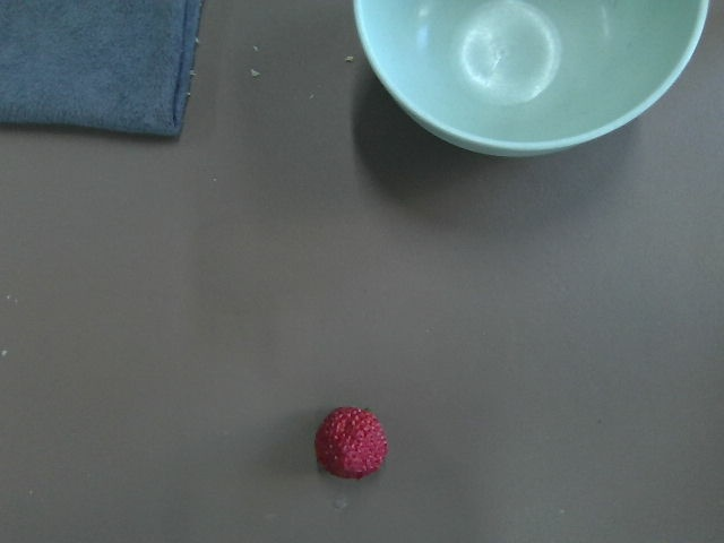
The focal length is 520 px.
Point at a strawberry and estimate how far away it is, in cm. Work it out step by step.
Pixel: (351, 441)
Opposite edges: (315, 442), (386, 442)
Size in pixels = 386 − 315 = 71 px
Real size ≈ 3.2 cm
Depth = focal length × real size / size in pixels = 520 × 3.2 / 71 = 23.4 cm
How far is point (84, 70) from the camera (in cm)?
27.1
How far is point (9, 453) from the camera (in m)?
0.268
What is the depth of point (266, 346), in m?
0.259
